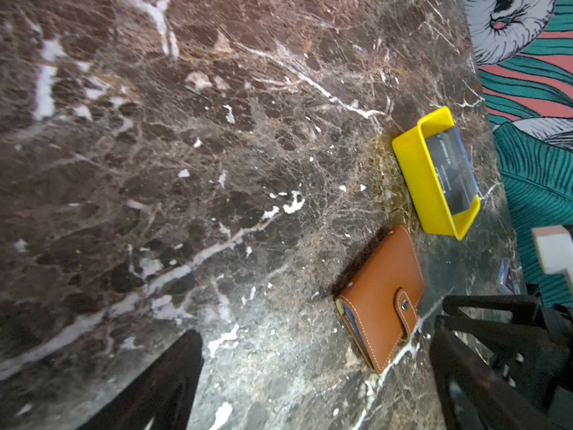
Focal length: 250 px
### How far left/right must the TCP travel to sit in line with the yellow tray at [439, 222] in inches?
Looks like 5.7 inches right.

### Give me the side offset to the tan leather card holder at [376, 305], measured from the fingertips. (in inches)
My estimate is 2.2 inches right.

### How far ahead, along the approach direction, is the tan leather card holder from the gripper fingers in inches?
3.5 inches more.

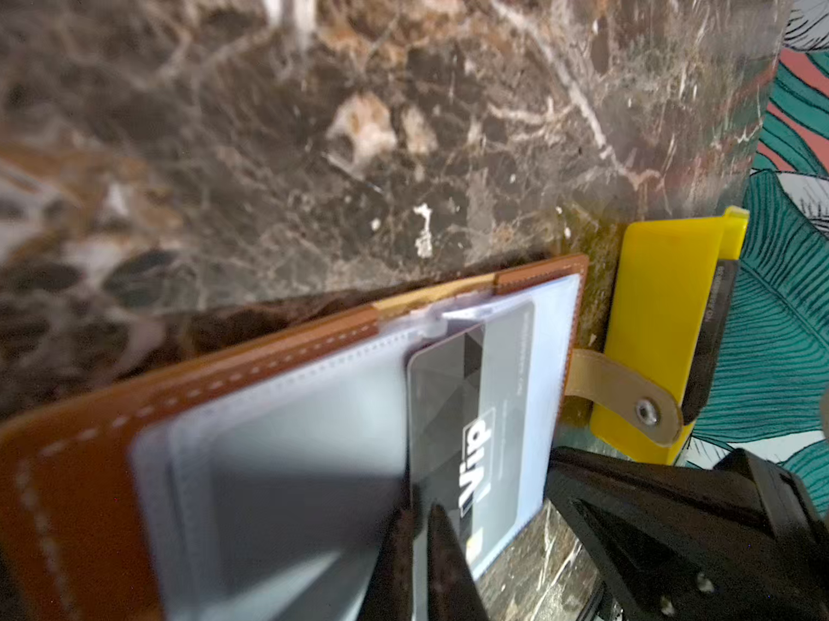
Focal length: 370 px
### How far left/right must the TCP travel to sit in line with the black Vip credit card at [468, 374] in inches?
Looks like 0.6 inches right.

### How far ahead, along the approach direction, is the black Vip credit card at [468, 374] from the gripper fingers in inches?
0.8 inches more.

